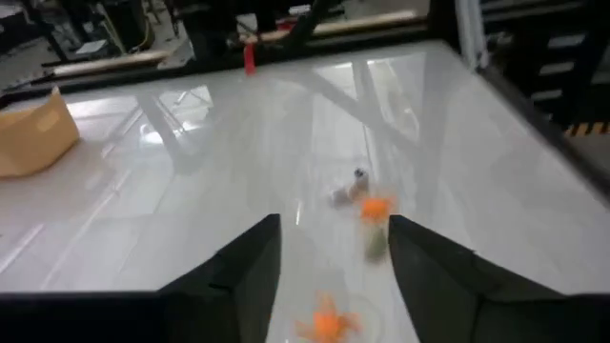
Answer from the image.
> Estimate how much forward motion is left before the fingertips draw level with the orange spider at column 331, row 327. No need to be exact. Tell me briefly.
3 cm more.
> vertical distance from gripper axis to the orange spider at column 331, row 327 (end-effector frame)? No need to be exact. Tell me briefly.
8 cm down in the tool frame.
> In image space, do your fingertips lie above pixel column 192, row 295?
Yes.
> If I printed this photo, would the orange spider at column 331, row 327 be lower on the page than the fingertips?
Yes.
